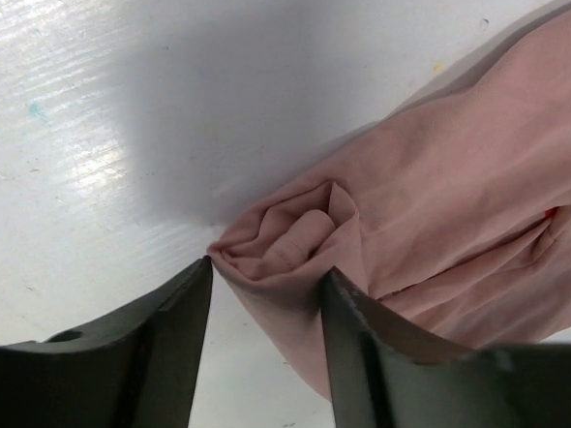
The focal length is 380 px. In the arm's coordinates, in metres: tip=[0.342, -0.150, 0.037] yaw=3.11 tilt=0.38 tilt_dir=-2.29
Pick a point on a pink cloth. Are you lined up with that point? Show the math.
Pink cloth: at (429, 207)
Going straight down, the gripper lands at: (265, 269)
Gap right in the picture ≈ 0.084 m
Gap up in the picture ≈ 0.006 m
Picture right, in the arm's axes = (cos(yaw), sin(yaw)) = (cos(3.11), sin(3.11)) = (-1.000, 0.032)
Picture up, in the arm's axes = (-sin(yaw), cos(yaw)) = (-0.032, -1.000)
Move = gap right × picture right + gap up × picture up = 0.084 × (-1.000, 0.032) + 0.006 × (-0.032, -1.000) = (-0.084, -0.003) m
Target = tip + move = (0.342, -0.150) + (-0.084, -0.003) = (0.258, -0.153) m
Distance to move = √((-0.084)² + (-0.003)²) = 0.084 m
Lined up (within 0.02 m)? 0.084 ≥ 0.02, so no
